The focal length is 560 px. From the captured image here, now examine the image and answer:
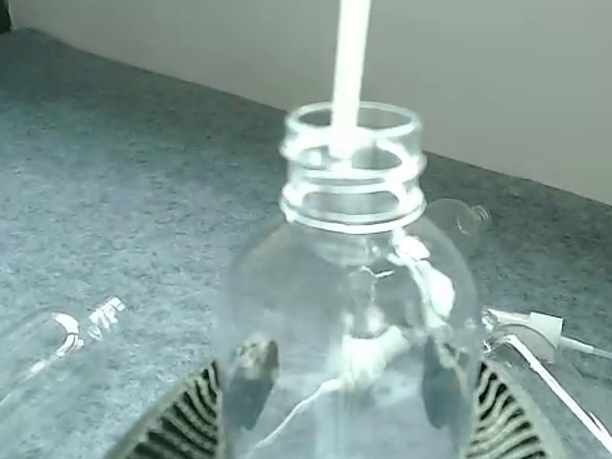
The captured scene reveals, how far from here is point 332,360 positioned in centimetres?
9.4

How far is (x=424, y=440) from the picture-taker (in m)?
0.097

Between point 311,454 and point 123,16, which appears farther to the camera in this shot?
point 123,16

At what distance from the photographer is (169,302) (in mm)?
319

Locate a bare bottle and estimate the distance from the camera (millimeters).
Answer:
(23, 354), 283 millimeters

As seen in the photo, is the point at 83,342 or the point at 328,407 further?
the point at 83,342

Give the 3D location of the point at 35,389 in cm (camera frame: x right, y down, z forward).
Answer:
(-12.1, 7.2, 26.6)

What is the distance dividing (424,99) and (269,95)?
159 mm

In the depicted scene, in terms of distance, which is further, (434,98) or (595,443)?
(434,98)

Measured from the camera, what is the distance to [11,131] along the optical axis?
0.488 metres

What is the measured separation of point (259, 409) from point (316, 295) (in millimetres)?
23

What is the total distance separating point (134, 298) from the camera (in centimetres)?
32.0

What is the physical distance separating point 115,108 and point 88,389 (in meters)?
0.337

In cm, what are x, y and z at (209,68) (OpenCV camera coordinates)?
(-9.5, -16.1, 57.7)

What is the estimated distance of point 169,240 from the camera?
0.367m

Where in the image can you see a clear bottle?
(348, 317)

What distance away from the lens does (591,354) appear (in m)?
0.290

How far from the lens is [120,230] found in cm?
37.4

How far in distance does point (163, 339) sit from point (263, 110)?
0.311 m
